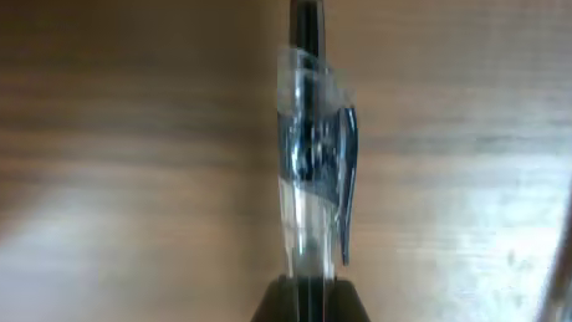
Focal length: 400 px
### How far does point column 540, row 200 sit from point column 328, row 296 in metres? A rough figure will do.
0.07

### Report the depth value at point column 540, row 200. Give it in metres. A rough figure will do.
0.11

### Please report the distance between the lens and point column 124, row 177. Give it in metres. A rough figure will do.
0.13

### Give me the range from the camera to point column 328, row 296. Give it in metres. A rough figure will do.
0.08

